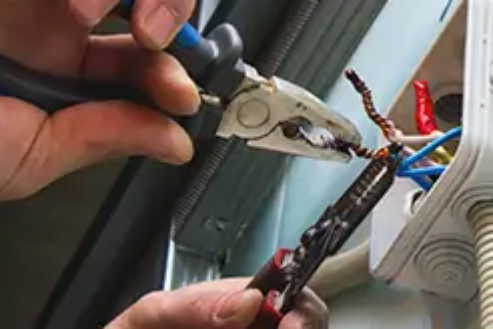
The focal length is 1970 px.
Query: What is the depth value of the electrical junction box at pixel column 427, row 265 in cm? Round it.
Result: 77
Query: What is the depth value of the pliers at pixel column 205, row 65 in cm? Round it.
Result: 80
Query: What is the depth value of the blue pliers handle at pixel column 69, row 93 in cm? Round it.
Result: 81
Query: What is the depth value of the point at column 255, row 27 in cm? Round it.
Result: 109
